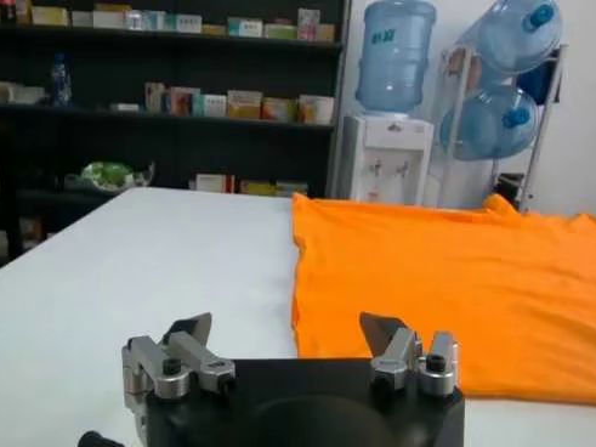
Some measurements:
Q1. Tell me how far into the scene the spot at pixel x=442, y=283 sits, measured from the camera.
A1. 16.1 inches

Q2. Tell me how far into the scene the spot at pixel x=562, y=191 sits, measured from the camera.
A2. 78.6 inches

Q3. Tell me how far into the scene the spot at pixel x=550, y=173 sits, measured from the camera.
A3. 77.4 inches

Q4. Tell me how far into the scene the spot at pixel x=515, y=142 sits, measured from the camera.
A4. 59.5 inches

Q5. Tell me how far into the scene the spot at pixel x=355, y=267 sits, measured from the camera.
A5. 16.8 inches

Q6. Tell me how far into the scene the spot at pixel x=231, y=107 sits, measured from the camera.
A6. 67.7 inches

